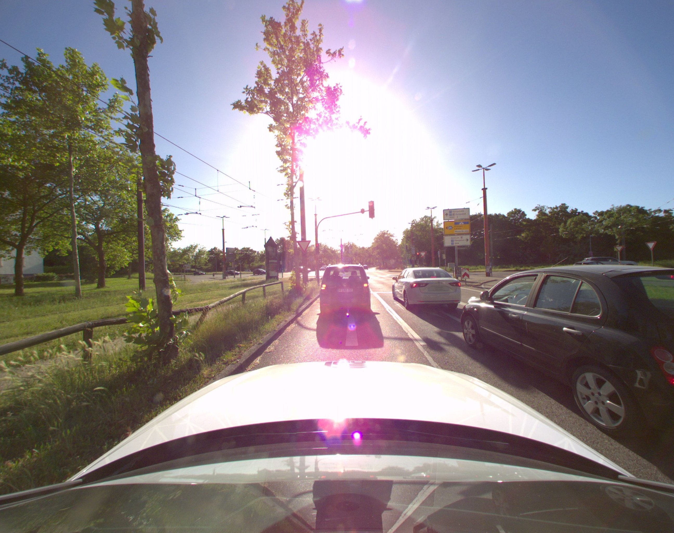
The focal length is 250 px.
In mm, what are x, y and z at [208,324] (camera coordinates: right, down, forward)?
(-2504, 1114, 4748)

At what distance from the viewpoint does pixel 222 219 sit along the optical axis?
169 ft

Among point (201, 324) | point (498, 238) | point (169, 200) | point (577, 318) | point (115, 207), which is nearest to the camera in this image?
point (577, 318)

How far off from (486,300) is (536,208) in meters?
77.0

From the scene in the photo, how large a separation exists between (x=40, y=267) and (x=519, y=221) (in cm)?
9591

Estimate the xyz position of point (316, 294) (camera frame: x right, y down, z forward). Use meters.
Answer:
(-1.32, 1.49, 12.99)

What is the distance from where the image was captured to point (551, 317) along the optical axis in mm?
2872

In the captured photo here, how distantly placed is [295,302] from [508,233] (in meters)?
66.6

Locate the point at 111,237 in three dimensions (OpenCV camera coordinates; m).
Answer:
(-28.77, -3.43, 31.59)

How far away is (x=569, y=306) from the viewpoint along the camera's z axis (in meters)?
3.18

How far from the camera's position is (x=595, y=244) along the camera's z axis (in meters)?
55.9

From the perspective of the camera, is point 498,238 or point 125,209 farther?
point 498,238

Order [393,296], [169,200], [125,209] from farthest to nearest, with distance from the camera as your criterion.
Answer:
1. [125,209]
2. [393,296]
3. [169,200]

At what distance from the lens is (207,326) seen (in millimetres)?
4864

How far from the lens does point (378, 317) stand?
7526mm

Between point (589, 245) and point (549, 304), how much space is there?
7518 cm

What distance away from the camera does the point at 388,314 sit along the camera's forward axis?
7.94m

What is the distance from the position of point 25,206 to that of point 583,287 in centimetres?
3650

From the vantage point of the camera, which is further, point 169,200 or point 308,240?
point 308,240

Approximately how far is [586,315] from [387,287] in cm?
1544

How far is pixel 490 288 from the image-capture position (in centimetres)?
429

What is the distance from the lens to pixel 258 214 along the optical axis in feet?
72.4

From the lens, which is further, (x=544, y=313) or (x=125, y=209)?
(x=125, y=209)
